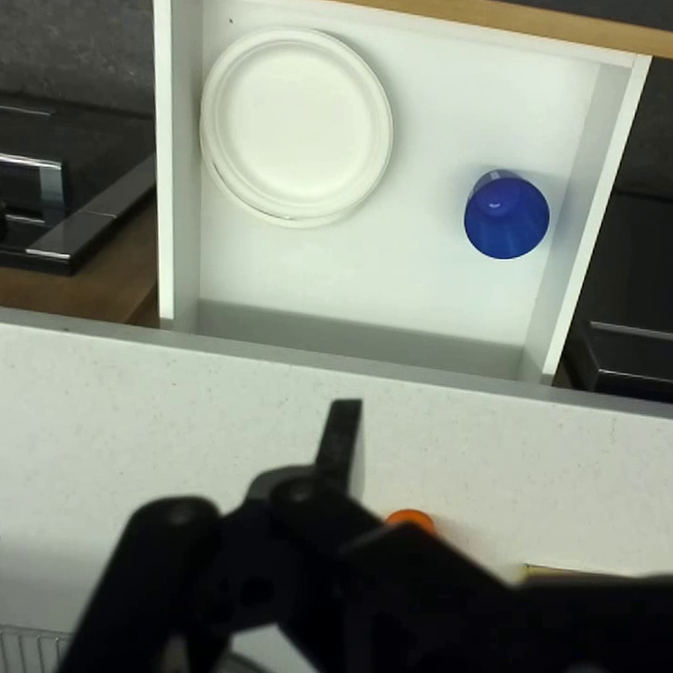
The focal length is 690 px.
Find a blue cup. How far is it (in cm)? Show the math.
Location: (505, 207)
Opposite edges: (487, 255), (525, 179)
Apparent span = √((525 − 487)² + (255 − 179)²) = 85 px
True span ≈ 7.6 cm
Depth = focal length × true span ÷ apparent span = 690 × 7.6 ÷ 85 = 61.7 cm
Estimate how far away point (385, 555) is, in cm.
9.2
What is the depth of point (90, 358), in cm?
59.9
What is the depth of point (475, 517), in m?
0.679
